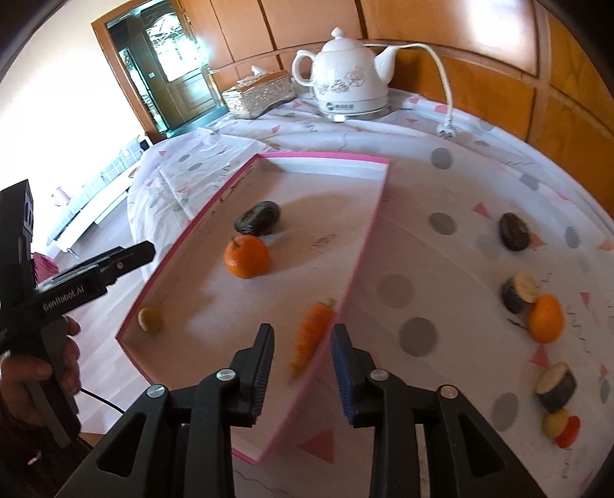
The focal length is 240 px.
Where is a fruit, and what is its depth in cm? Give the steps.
Pixel: (246, 256)
Opposite edges: (224, 257), (269, 257)
Size in pixels = 269 - 224 = 45 px
Actual size: about 3.8 cm
Distance from the camera = focal length * actual size / size in pixels = 240 * 3.8 / 45 = 20.3 cm
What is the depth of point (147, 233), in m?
0.333
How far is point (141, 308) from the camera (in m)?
0.200
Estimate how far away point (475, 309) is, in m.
0.151
